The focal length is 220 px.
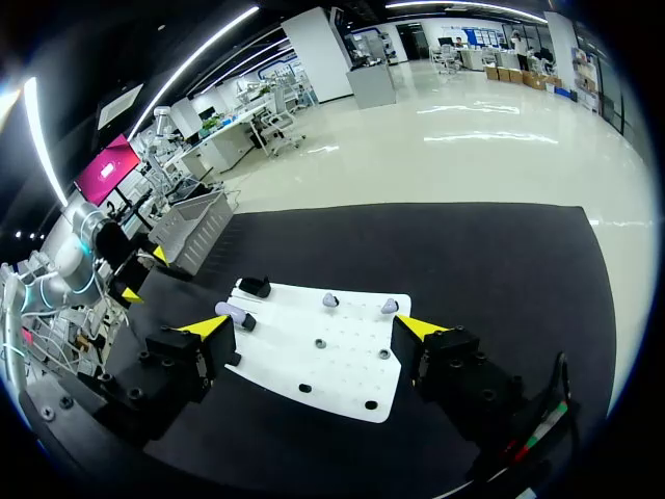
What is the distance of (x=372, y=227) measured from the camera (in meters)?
0.362

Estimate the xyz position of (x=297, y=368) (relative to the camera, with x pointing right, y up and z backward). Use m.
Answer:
(-0.028, -0.157, -0.242)

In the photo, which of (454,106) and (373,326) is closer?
(373,326)

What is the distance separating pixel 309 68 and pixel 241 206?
382.1 cm

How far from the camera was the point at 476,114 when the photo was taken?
200.7 cm

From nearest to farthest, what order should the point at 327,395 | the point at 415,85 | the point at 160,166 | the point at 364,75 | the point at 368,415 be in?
1. the point at 368,415
2. the point at 327,395
3. the point at 160,166
4. the point at 364,75
5. the point at 415,85

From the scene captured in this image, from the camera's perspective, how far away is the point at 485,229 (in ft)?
0.886

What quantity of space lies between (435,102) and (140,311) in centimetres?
403.7

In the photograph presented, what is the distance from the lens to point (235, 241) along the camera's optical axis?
49.0cm

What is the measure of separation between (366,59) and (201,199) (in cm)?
425.0

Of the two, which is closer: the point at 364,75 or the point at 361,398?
the point at 361,398

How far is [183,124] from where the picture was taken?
4.614 meters

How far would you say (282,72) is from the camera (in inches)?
180.63

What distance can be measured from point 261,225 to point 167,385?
46.5cm

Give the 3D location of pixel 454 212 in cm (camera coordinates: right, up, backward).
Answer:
(22.3, 5.0, -31.4)

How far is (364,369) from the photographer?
21.4 cm

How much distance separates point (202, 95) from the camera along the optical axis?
459.4 centimetres

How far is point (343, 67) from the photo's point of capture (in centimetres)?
362.3

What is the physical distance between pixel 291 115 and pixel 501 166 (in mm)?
2810

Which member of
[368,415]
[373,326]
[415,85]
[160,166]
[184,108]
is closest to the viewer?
[368,415]

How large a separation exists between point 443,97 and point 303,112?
3.179 m

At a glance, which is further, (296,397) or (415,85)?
(415,85)

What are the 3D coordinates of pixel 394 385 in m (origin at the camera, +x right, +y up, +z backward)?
(0.079, -0.152, -0.189)
